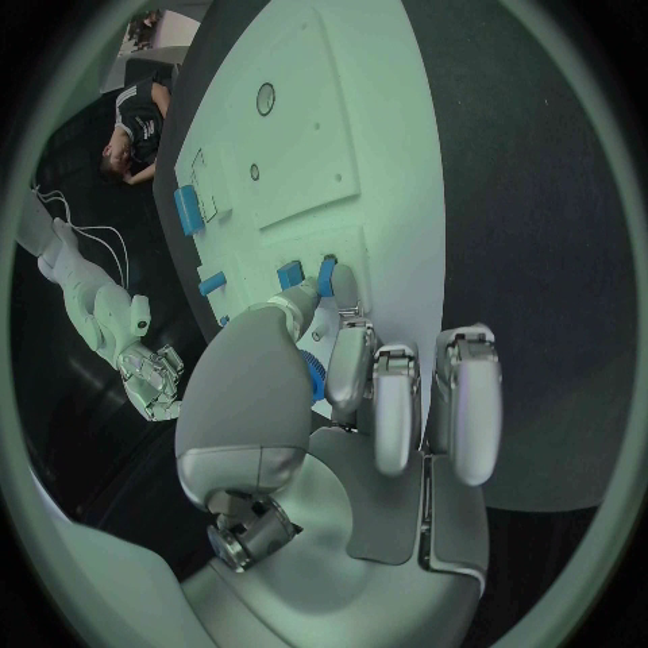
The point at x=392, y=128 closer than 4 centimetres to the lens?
No.
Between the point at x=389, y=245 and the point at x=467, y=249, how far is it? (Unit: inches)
1.9 inches.
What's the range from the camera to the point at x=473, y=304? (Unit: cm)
9.5 centimetres.
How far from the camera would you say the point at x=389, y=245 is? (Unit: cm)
11.0 centimetres.
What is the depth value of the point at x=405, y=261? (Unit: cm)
10.9 centimetres.
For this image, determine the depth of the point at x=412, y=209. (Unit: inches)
3.6 inches.
